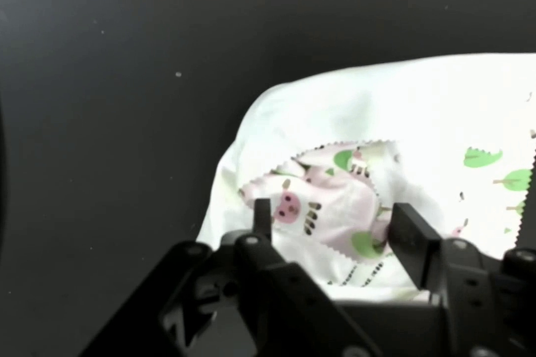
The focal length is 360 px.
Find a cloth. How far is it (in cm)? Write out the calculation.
Location: (440, 114)
Opposite edges: (215, 177), (530, 177)
Size in the image = 530 - 215 = 315 px
Physical size ≈ 15.8 cm
Distance = focal length · physical size / size in the image = 360 · 15.8 / 315 = 18.1 cm
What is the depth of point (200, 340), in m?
0.236
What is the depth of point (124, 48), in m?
0.166
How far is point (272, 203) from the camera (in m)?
0.172
